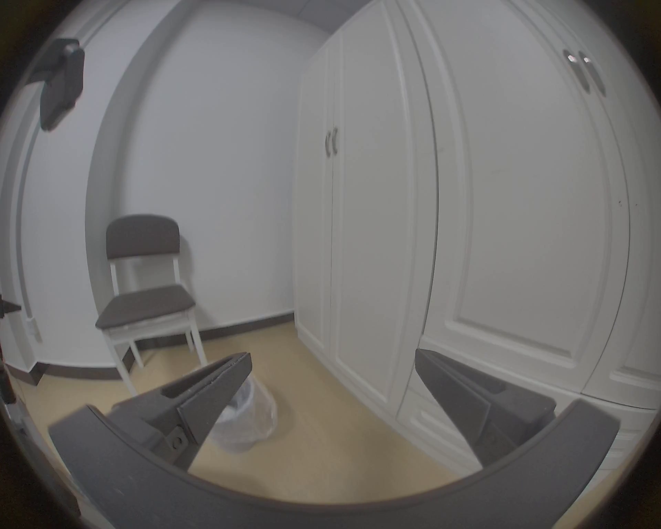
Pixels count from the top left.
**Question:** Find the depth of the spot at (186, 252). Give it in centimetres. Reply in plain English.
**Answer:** Maybe 86 centimeters.

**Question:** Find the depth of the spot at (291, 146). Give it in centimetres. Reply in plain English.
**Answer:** Maybe 109 centimeters.

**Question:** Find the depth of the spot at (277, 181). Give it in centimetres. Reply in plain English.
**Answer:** Maybe 109 centimeters.

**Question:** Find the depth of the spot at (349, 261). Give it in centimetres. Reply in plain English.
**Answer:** Maybe 61 centimeters.

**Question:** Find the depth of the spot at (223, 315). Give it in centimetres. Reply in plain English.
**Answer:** Maybe 104 centimeters.

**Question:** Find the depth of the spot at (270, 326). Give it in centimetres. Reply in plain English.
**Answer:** Maybe 124 centimeters.

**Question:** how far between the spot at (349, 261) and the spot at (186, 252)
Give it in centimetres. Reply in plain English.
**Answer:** approx 93 centimeters

